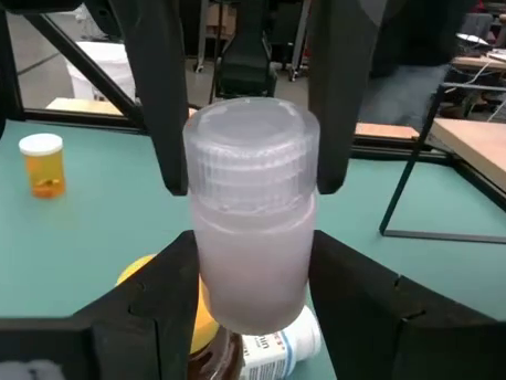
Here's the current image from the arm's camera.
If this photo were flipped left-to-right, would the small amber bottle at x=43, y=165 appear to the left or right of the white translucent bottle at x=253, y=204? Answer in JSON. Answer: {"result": "right"}
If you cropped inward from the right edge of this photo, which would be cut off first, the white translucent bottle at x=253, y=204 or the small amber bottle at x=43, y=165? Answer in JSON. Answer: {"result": "the white translucent bottle"}
